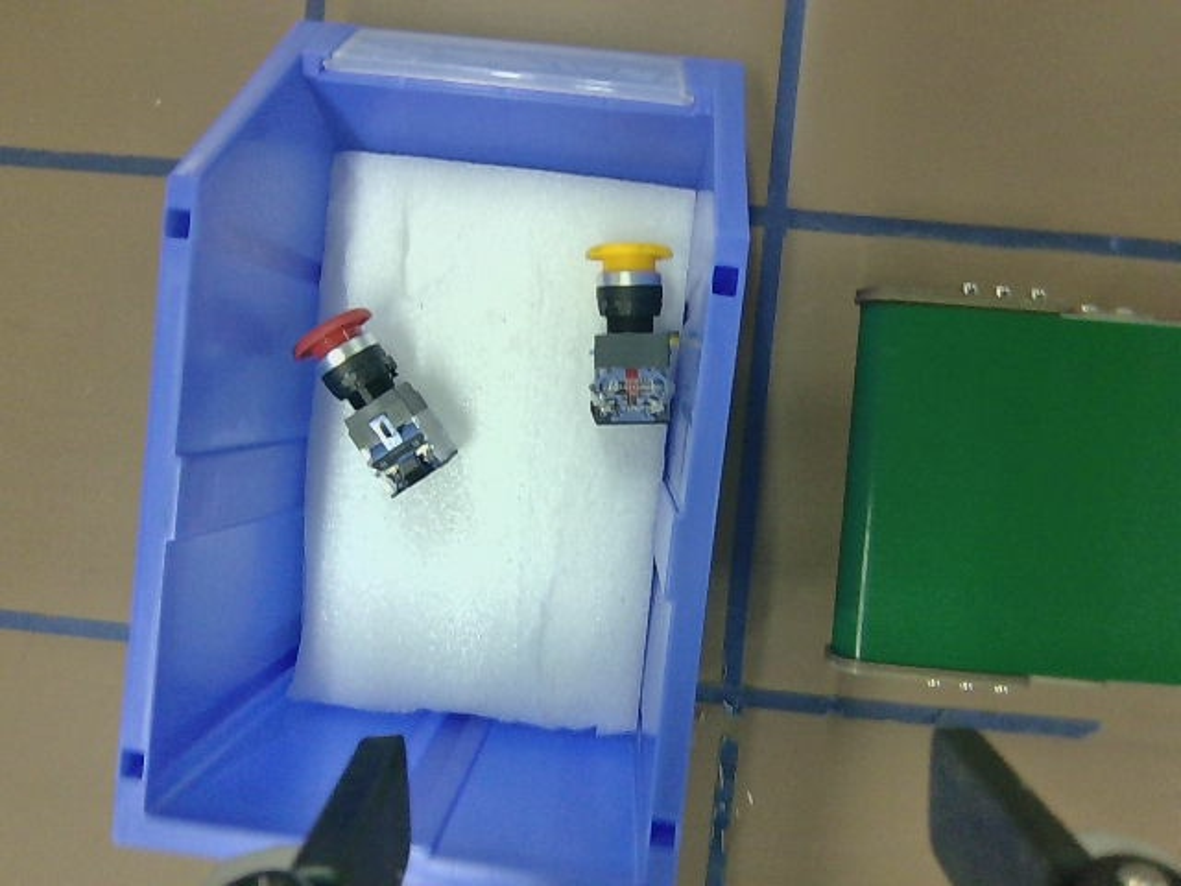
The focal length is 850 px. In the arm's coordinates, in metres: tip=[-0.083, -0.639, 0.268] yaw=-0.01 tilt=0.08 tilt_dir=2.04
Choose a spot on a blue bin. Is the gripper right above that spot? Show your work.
Blue bin: pixel (231, 765)
Going straight down, the gripper lands at: (642, 551)
Offset right in the image ≈ -0.171 m
Offset up in the image ≈ -0.080 m
Image right, in the arm's axes = (cos(yaw), sin(yaw)) = (cos(-0.01), sin(-0.01)) = (1.000, -0.010)
Image up, in the arm's axes = (-sin(yaw), cos(yaw)) = (0.010, 1.000)
Move = offset right · image right + offset up · image up = -0.171 · (1.000, -0.010) + (-0.080) · (0.010, 1.000) = (-0.172, -0.078) m
New position = tip + move = (-0.083, -0.639) + (-0.172, -0.078) = (-0.255, -0.717) m
Length of the move = √((-0.172)² + (-0.078)²) = 0.189 m
Lined up (within 0.02 m)? 0.189 ≥ 0.02, so no
